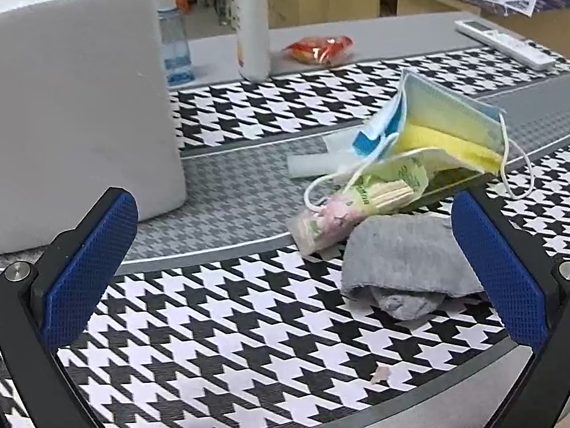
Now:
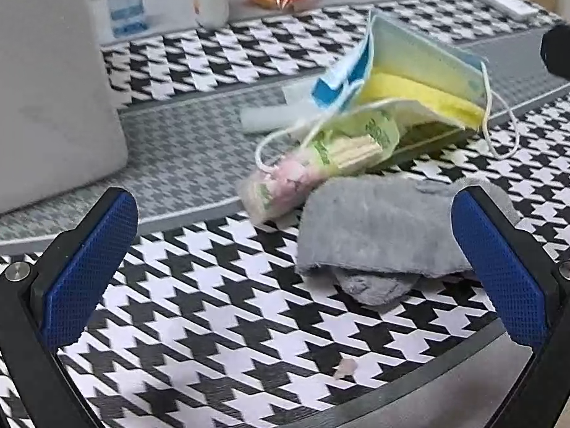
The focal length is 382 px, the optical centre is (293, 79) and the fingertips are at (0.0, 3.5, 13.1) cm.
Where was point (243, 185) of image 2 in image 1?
[293, 222]
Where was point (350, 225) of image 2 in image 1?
[387, 253]
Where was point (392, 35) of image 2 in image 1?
[423, 91]
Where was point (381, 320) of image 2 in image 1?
[411, 335]
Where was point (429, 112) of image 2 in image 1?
[454, 159]
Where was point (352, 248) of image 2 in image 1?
[389, 270]
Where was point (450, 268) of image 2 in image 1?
[470, 290]
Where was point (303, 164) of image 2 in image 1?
[347, 204]
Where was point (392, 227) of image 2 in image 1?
[422, 255]
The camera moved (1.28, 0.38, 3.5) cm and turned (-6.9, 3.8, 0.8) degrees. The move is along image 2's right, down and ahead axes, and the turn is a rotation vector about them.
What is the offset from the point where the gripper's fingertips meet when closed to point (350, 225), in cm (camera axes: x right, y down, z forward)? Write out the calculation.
Same point in image 1: (387, 253)
Lens distortion: too large to triangulate
Estimated depth ≈ 15.5 cm
Right of the camera ≈ 2.5 cm
Down from the camera ≈ 6.3 cm
Offset = (right, down, depth) - fingertips = (2.5, 6.3, 15.5) - (0.0, 3.5, 13.1) = (2.5, 2.8, 2.4) cm
Is that point where the fingertips would close? no
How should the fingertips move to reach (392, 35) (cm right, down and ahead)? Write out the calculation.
Same point in image 1: (423, 91)
Lens distortion: small
Without the rotation = (423, 91) rotated by (6.9, -3.8, -0.8) degrees = (396, 43)
Parallax in y = 43 - 35 = 8 px, too small to triangulate
Estimated depth ≈ 26.3 cm
Right of the camera ≈ 7.0 cm
Down from the camera ≈ -3.1 cm
Offset = (right, down, depth) - fingertips = (7.0, -3.1, 26.3) - (0.0, 3.5, 13.1) = (7.0, -6.6, 13.2) cm
Is that point where the fingertips would close? no
